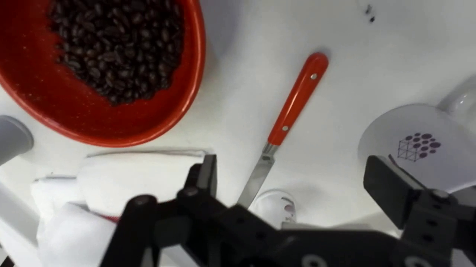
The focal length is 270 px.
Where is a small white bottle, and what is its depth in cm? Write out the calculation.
Position in the image: (275, 207)
Opposite edges: (258, 195), (295, 219)
Apparent size = √((295 - 258)² + (219 - 195)²) = 44 px
True size ≈ 5.0 cm
Depth = focal length · true size / apparent size = 270 · 5.0 / 44 = 30.7 cm
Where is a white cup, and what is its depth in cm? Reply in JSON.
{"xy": [420, 144], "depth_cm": 19.8}
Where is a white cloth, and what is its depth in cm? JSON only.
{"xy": [141, 174], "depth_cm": 28.9}
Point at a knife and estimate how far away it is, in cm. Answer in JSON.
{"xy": [296, 104], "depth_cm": 23.4}
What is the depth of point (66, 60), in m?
0.232
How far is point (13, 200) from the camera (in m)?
0.347
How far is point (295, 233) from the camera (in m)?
0.089
